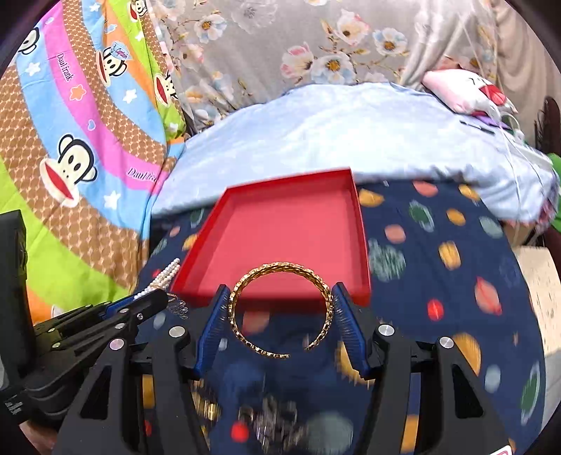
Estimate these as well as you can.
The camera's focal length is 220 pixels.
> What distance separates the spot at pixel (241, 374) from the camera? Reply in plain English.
The range from the camera to the spot at pixel (241, 374) is 0.199 metres.
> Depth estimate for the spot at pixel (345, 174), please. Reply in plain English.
From where the picture was taken, the spot at pixel (345, 174) is about 0.352 metres away.
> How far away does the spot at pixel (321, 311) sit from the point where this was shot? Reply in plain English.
The picture puts the spot at pixel (321, 311) at a depth of 0.223 metres.
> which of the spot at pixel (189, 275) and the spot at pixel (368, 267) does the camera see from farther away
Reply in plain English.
Of the spot at pixel (189, 275) and the spot at pixel (368, 267), the one sitting further away is the spot at pixel (189, 275).
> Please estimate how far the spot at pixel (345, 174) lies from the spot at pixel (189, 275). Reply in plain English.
The distance separating the spot at pixel (345, 174) and the spot at pixel (189, 275) is roughly 0.298 metres.
